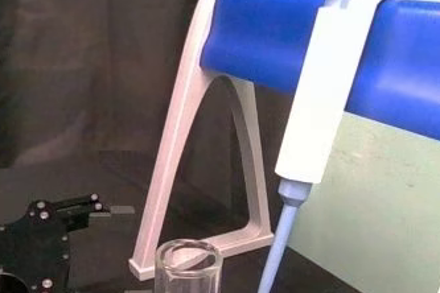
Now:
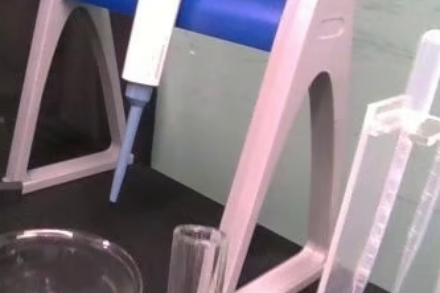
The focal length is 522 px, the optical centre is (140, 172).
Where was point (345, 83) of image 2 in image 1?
out of view
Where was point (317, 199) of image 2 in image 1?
out of view
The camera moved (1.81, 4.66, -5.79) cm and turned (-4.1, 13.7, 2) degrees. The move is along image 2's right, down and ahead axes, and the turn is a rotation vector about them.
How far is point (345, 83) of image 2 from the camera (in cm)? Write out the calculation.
In image 1: out of view, so can't triangulate
Estimated depth ≈ 36.3 cm
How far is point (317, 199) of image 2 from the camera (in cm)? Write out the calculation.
In image 1: out of view, so can't triangulate
Estimated depth ≈ 43.2 cm
